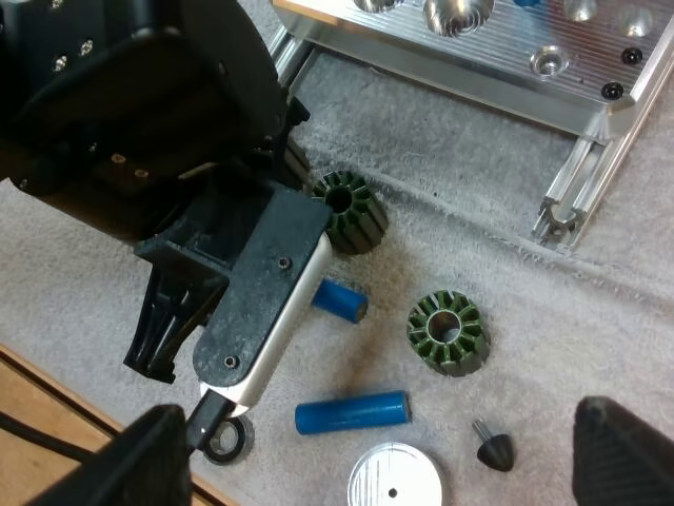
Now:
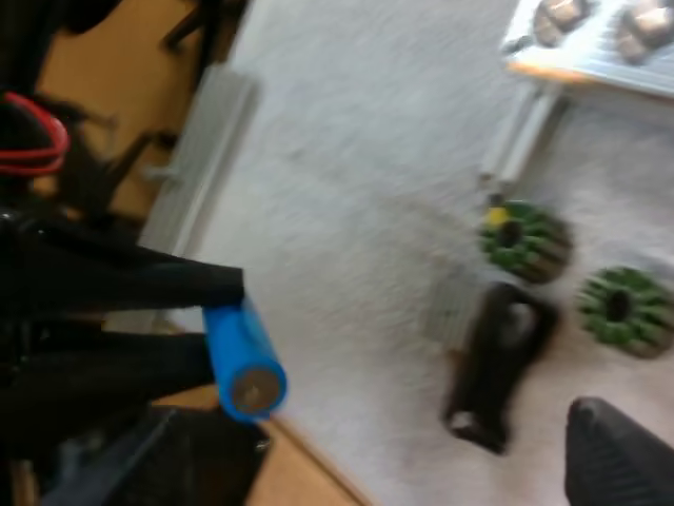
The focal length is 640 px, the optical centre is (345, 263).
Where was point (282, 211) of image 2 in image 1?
hidden
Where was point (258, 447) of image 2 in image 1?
out of view
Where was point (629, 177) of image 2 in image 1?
[355, 114]
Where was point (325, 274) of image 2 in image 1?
hidden
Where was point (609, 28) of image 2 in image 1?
out of view
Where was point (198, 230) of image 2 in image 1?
out of view
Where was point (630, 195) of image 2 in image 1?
[355, 127]
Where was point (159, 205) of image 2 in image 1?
out of view
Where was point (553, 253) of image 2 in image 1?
[294, 165]
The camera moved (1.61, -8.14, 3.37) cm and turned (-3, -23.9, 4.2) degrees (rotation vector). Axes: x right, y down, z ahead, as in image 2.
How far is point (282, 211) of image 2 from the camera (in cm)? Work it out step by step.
Same point in image 1: hidden, so can't triangulate
Depth ≈ 54.8 cm
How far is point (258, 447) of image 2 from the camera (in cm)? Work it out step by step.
Same point in image 1: out of view, so can't triangulate
Depth ≈ 49.4 cm
